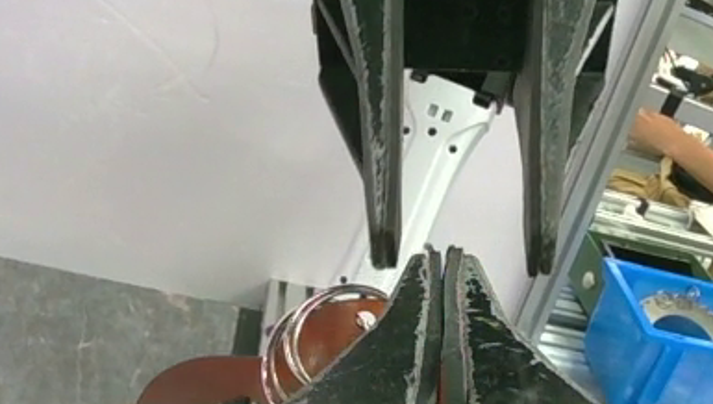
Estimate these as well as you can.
The camera sees the surface at <562, 26> at a depth of 16.1cm.
The camera sees the surface at <463, 50> at a depth of 21.8cm.
The surface at <212, 197> sits 84.6cm from the camera.
From where the picture was taken, the surface at <686, 382> is about 79.8cm away.
The camera sees the surface at <545, 265> at a depth of 16.2cm.
In this image, the depth of the surface at <700, 80> is roughly 95.2cm.
From the lens, the surface at <102, 123> is about 80.9cm away.
